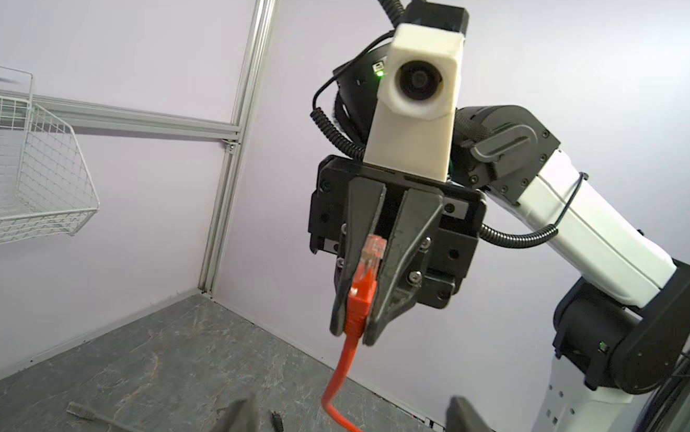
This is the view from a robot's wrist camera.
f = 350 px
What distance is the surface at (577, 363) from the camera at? 0.383 m
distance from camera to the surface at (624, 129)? 0.629 m
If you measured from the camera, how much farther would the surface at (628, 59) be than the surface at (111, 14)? 0.082 m
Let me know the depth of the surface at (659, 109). 0.610 m
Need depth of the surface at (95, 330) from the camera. 0.678 m
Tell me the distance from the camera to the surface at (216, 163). 0.863 m
